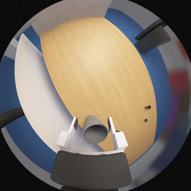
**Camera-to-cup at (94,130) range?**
Depth: 230 mm.

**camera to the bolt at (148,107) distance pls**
Somewhere near 329 mm.

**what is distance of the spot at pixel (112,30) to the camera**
273 mm from the camera.

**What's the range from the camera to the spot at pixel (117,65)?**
285 mm or so.

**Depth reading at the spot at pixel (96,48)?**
That's 259 mm.

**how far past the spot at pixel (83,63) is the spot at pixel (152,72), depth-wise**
It's 1002 mm deeper.

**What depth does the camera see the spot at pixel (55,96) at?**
I'd say 394 mm.

